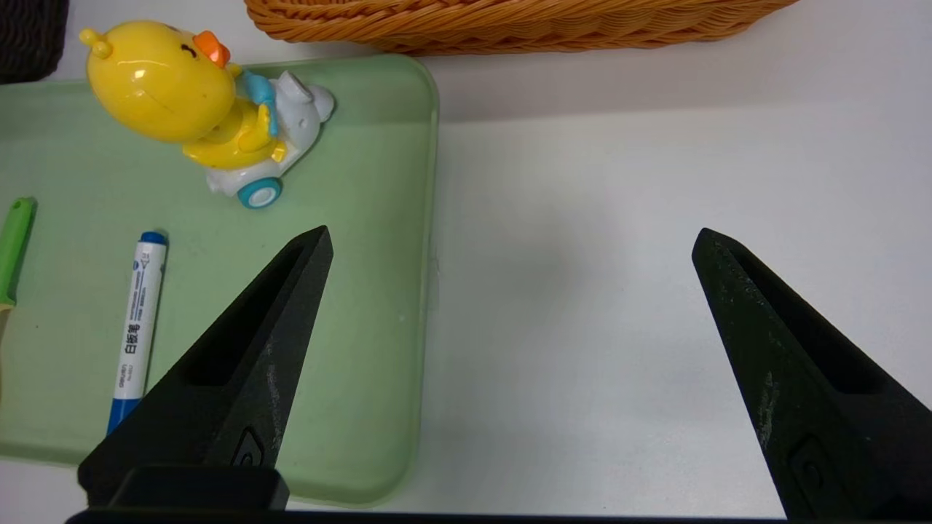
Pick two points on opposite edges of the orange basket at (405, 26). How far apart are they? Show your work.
True span ≈ 24.5 cm
Edges: (258, 27), (747, 27)
Span in pixels = 747 − 258 = 489 px
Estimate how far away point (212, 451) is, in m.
0.067
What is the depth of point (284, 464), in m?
0.273
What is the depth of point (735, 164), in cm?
25.8
